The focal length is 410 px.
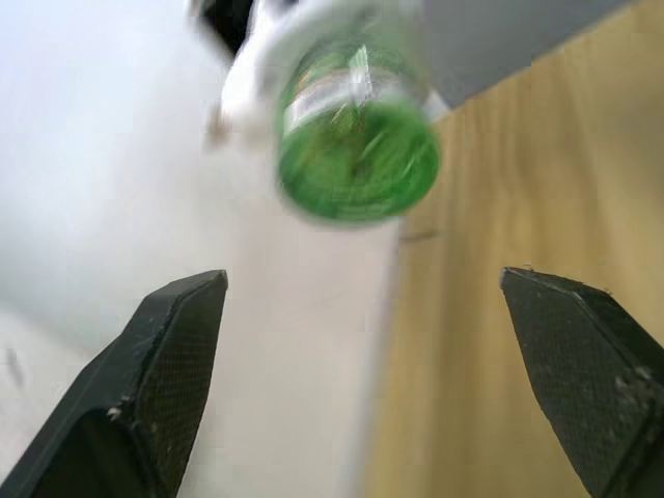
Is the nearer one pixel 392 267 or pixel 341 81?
pixel 341 81

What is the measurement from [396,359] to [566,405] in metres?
0.279

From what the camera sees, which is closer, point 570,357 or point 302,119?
point 570,357

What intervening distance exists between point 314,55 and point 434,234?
321 millimetres

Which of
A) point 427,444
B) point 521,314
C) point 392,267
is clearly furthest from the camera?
point 392,267

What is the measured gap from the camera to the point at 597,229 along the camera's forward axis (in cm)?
28.0

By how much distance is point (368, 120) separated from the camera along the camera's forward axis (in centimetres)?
10.1

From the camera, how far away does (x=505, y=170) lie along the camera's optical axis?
392mm

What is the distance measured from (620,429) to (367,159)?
0.077 m

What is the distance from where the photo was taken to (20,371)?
0.170m

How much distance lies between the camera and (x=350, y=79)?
101 millimetres

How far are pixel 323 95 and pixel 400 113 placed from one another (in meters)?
0.019

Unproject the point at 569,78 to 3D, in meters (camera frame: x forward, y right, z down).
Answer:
(0.405, 0.239, -0.166)

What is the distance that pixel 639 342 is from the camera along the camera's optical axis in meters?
0.064

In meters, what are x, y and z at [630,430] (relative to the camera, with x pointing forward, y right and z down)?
(0.060, 0.045, 0.027)

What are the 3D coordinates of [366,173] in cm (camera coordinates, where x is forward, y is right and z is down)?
(11.1, 1.0, -1.9)

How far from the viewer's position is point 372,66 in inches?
4.14

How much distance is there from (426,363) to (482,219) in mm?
142

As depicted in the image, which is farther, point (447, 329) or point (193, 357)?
point (447, 329)

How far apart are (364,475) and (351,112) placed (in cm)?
29.0

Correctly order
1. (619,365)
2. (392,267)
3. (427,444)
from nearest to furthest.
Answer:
(619,365) < (427,444) < (392,267)

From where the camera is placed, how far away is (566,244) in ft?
0.954

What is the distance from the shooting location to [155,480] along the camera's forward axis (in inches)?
2.51
